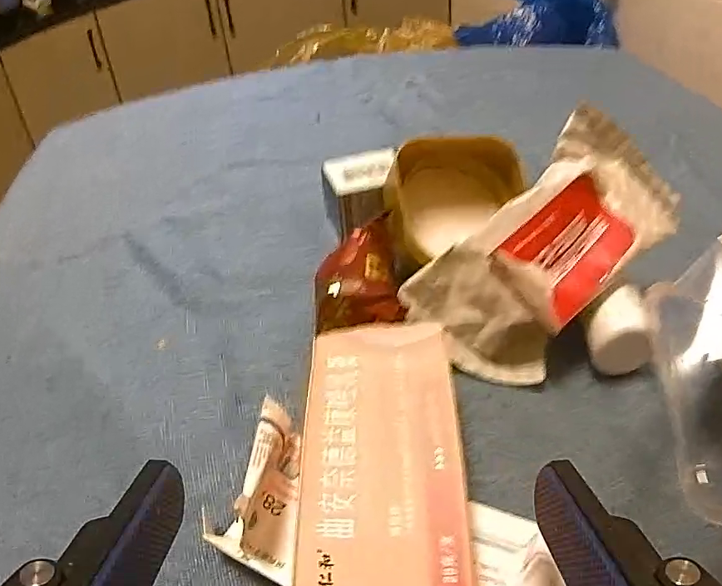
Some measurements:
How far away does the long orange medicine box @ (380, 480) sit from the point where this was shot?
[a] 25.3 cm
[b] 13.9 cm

[b]

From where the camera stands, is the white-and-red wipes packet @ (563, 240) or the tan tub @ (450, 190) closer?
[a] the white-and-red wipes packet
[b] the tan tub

[a]

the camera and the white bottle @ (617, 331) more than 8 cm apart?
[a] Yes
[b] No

[a]

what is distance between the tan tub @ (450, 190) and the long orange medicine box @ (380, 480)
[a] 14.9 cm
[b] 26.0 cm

[a]

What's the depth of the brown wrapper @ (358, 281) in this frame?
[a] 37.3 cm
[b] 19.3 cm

[b]

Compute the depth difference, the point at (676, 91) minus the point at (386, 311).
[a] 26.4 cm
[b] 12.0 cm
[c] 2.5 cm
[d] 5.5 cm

[a]

